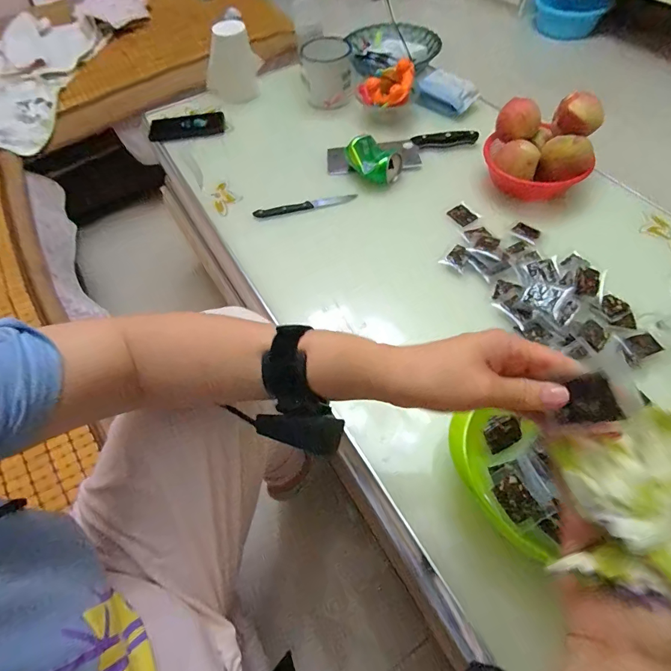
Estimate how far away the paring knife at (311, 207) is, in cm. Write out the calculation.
Edge pixels: (252, 215), (357, 197)
Real size across the view ≈ 19.4 cm
Size in pixels = √((357 − 252)² + (215 − 197)²) = 107 px
Focal length ≈ 390 px
Depth = focal length × real size ÷ size in pixels = 390 × 19.4 ÷ 107 = 70.7 cm
